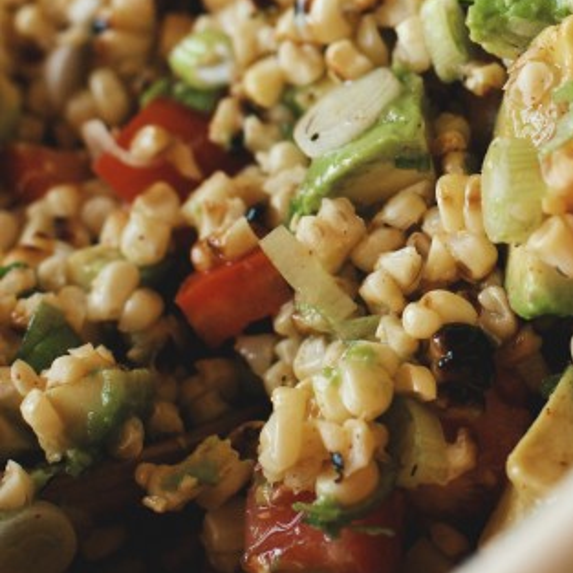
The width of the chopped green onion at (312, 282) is 0.5cm.
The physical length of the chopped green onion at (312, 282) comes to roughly 1.7cm.
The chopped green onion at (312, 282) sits 29.7cm from the camera.
